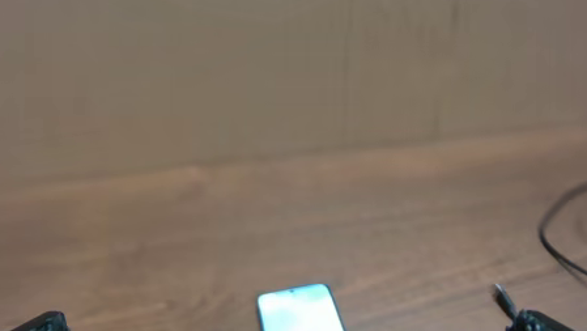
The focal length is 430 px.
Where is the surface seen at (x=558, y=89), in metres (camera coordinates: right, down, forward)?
(0.409, -0.116, 0.673)

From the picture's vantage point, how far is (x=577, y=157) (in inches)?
24.63

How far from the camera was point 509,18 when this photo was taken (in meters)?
0.60

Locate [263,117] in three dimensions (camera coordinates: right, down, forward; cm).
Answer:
(-4.4, -7.0, 62.2)

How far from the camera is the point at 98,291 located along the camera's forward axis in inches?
17.50

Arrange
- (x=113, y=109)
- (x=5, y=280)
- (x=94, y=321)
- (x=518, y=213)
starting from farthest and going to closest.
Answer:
(x=113, y=109) > (x=518, y=213) > (x=5, y=280) > (x=94, y=321)

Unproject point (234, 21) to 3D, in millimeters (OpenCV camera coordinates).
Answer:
(-76, -183, 549)

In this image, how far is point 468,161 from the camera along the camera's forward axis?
62.5 centimetres

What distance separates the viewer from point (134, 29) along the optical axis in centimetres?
53.4

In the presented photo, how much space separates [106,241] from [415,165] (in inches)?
16.94

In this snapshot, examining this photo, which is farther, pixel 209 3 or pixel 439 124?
pixel 439 124

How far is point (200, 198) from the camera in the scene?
0.57 m

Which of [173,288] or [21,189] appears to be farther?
[21,189]

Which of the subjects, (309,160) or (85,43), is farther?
(309,160)

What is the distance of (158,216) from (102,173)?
0.15 m

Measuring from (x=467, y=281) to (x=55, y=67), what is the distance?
557mm

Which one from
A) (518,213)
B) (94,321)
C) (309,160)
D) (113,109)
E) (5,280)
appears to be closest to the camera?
(94,321)

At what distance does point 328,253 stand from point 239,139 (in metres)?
0.24

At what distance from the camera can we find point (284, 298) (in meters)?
0.42

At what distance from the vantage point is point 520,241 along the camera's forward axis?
48.9 centimetres

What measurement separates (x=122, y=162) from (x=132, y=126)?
0.209ft

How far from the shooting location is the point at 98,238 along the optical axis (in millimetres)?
511

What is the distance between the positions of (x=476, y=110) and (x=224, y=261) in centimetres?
45.2
